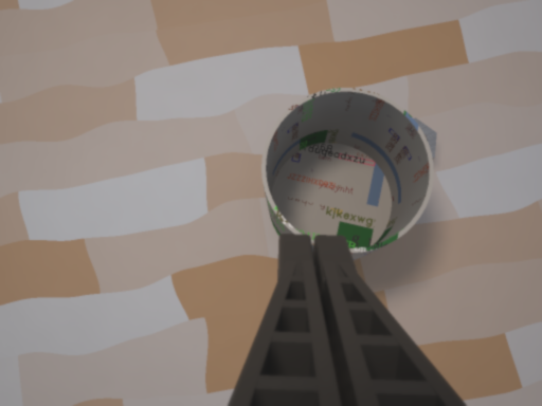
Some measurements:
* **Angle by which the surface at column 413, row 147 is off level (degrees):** 90
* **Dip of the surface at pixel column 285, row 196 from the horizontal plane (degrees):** 0
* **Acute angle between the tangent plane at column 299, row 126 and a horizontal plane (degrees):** 89
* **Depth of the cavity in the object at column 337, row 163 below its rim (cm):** 8.4
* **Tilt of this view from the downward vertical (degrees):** 12
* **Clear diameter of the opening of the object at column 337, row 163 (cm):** 8.8
